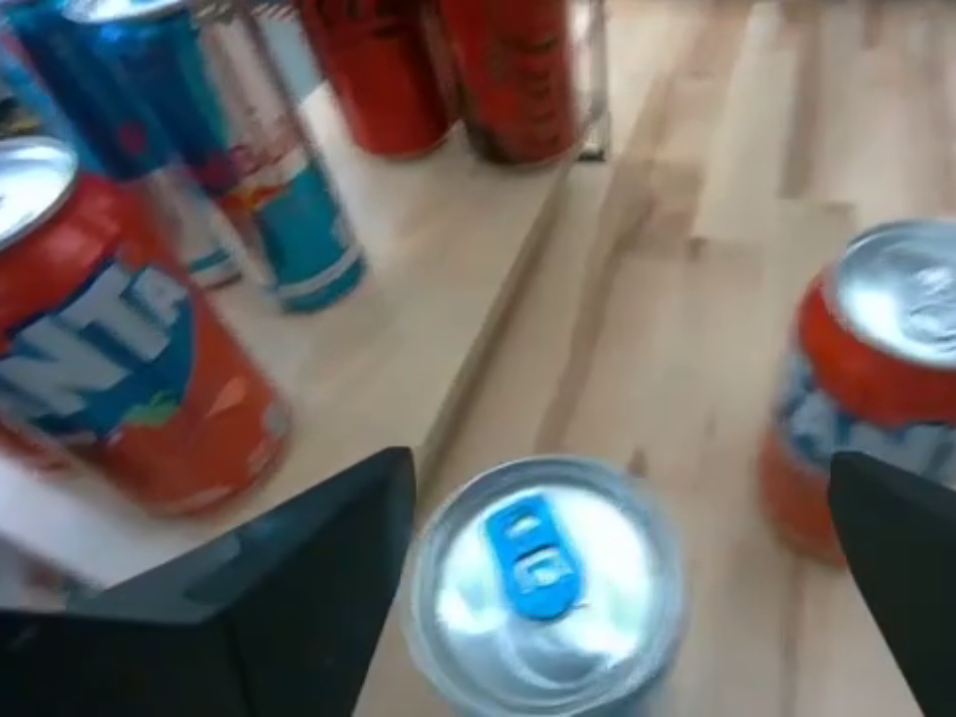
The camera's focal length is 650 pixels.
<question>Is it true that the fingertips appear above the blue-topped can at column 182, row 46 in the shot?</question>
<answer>no</answer>
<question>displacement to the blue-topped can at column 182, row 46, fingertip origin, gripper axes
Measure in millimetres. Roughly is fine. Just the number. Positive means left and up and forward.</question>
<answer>133, 81, 130</answer>
